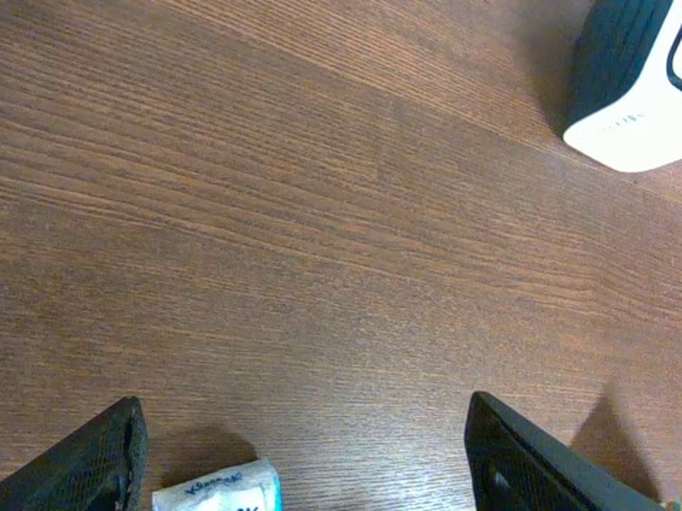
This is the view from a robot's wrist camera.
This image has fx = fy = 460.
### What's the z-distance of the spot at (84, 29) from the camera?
The spot at (84, 29) sits 196 millimetres from the camera.

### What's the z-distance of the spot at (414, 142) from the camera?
The spot at (414, 142) sits 279 millimetres from the camera.

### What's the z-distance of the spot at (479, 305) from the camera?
The spot at (479, 305) sits 296 millimetres from the camera.

